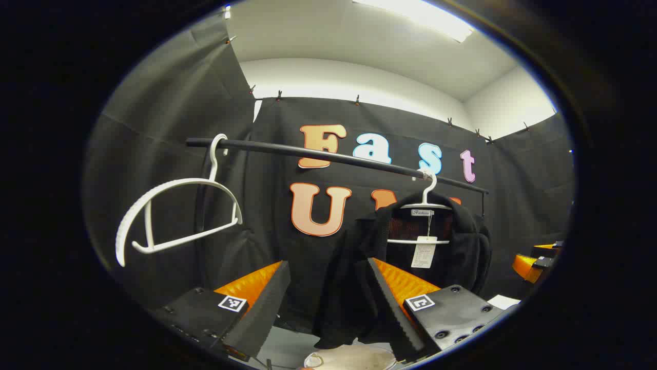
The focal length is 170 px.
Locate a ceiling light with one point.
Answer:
[416, 15]

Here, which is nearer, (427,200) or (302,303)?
(427,200)

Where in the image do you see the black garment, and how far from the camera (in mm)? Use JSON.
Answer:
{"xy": [440, 250], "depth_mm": 272}

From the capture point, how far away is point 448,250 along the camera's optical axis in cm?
26.0

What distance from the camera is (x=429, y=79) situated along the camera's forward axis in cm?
140.4

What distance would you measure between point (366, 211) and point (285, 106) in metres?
1.014

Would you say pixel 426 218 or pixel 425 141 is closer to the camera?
pixel 426 218

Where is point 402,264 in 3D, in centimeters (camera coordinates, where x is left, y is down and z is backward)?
(-17.1, 20.0, -31.1)

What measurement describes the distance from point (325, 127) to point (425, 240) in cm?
93.4

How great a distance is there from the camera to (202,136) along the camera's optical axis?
53.3 cm

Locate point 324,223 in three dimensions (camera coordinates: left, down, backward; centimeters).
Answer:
(1.7, 21.2, -82.8)

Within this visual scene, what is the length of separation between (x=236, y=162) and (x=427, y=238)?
920mm

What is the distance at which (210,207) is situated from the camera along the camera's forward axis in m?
0.587

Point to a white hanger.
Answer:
(175,216)

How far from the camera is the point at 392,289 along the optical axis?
8.5 centimetres

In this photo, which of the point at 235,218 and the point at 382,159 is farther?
the point at 382,159

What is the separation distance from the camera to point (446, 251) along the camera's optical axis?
10.34 inches

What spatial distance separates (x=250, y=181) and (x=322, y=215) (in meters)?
0.452

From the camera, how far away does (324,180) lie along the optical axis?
881 mm

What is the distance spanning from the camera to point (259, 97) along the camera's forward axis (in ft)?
3.639
